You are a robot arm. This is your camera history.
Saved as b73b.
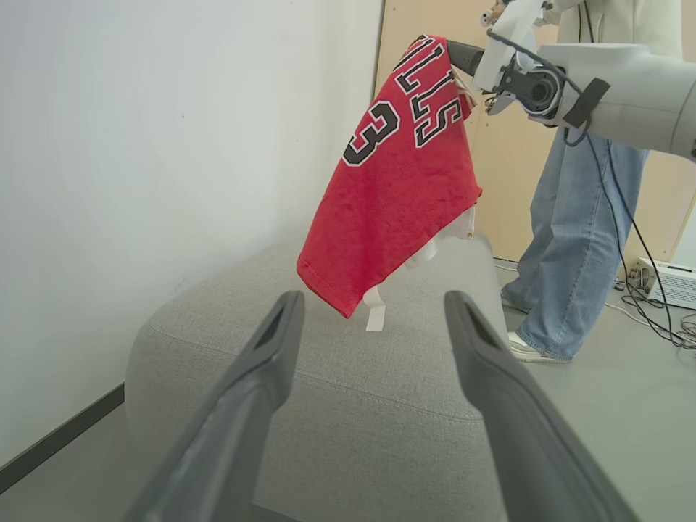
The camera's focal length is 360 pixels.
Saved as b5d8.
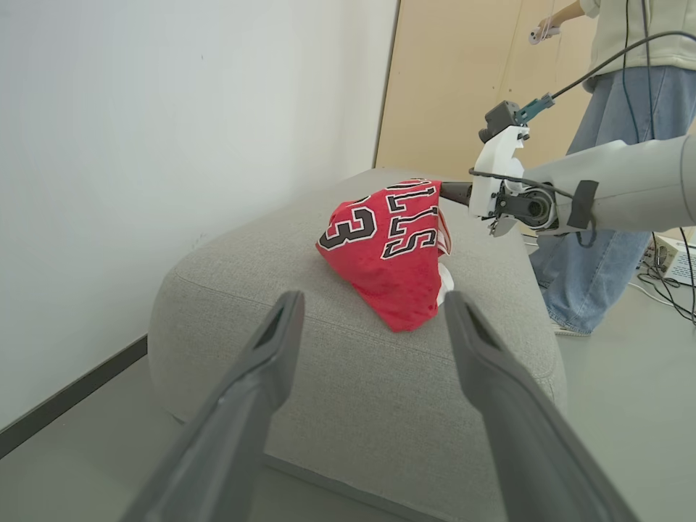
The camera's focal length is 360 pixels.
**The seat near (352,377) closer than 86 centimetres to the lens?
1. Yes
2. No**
1

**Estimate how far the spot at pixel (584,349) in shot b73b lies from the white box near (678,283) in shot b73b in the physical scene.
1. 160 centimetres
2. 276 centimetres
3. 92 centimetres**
3

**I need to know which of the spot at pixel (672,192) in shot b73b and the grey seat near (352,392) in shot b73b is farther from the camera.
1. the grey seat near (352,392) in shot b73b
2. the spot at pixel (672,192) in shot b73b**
2

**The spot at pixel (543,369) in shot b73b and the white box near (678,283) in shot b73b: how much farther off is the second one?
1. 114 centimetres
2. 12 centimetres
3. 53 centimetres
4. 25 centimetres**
3

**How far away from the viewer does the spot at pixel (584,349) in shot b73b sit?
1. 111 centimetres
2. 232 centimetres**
1

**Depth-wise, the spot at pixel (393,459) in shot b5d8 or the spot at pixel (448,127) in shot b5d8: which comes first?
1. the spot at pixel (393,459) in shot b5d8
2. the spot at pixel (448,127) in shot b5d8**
1

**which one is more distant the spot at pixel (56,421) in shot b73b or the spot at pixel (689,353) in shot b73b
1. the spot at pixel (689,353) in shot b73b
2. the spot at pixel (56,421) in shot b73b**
1

